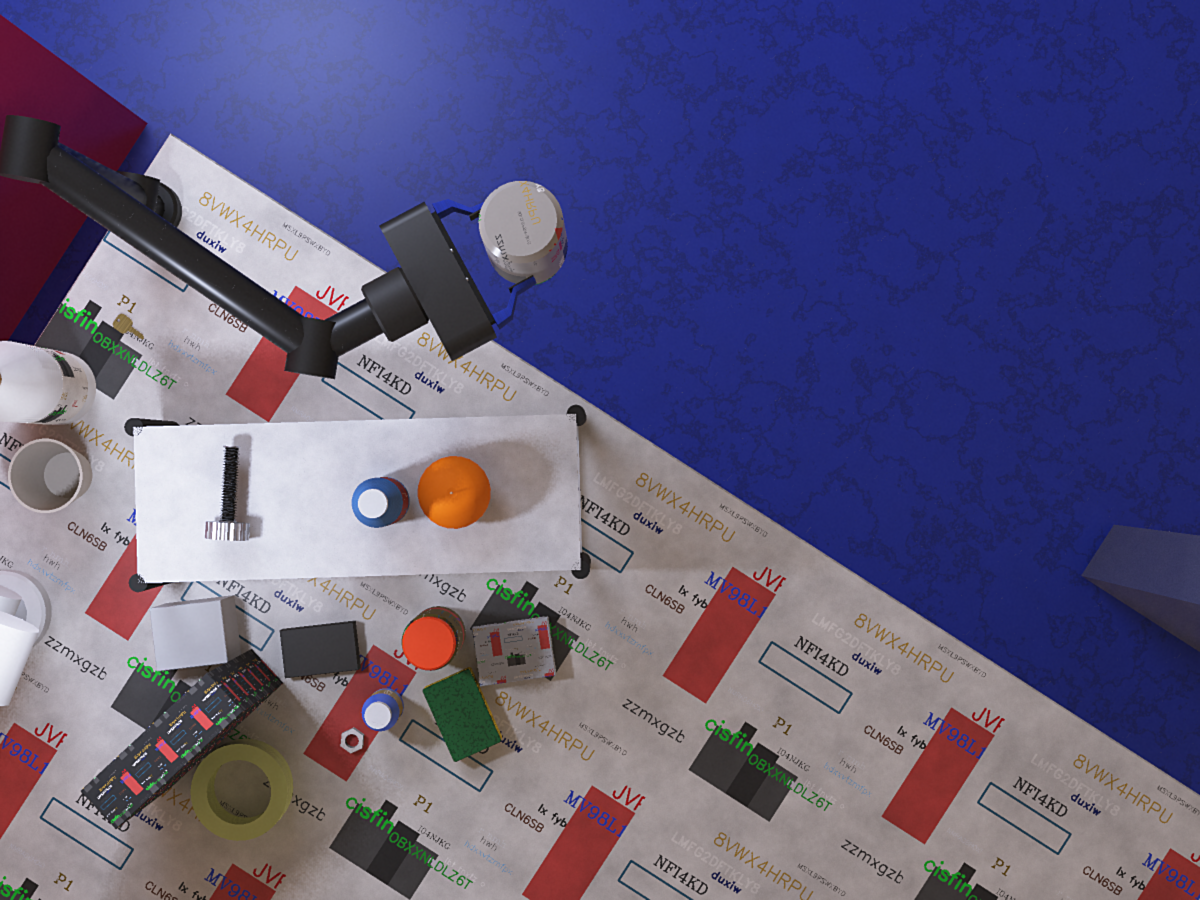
Please tell me the depth of the spot at column 388, row 713 as seen from the camera. Measure in centimetres. A rough figure will do. Leave out the unit. 243
How much larger is the depth of the spot at column 717, row 238 than that of the cup at column 48, row 475? Measure in centimetres. A rough figure will do. Leave out the unit. 86
Taking depth into account, what's the distance between the bottle at column 382, row 709 and the box at column 181, row 737? Measure in centimetres. A rough figure will do. Leave out the unit. 27
how much farther is the spot at column 390, row 259 compared to the spot at column 378, row 569
Measure in centimetres. A rough figure will do. Leave out the unit. 107
Does the box at column 181, row 737 sit beyond the 100 centimetres mark from the camera? Yes
